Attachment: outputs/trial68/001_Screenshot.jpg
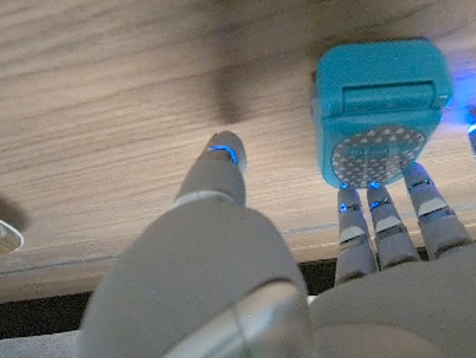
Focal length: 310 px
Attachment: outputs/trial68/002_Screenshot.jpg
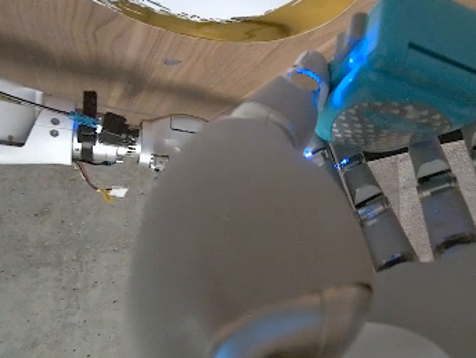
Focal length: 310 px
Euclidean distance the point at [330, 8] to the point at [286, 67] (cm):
15.1
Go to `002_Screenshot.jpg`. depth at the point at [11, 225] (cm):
78.7
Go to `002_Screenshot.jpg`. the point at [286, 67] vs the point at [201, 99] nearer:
point at [286, 67]
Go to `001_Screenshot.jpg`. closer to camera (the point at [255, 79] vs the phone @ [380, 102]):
phone @ [380, 102]
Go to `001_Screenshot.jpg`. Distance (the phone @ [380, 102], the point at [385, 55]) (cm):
1.8
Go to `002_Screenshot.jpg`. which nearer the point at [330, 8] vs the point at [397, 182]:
point at [330, 8]
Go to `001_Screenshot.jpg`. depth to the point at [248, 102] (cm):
15.3
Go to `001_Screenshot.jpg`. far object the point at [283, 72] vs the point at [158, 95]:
point at [158, 95]
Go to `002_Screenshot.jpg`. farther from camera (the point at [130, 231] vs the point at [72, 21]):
point at [130, 231]
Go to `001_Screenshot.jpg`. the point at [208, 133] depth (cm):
18.1
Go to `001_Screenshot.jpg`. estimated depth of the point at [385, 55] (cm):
10.7
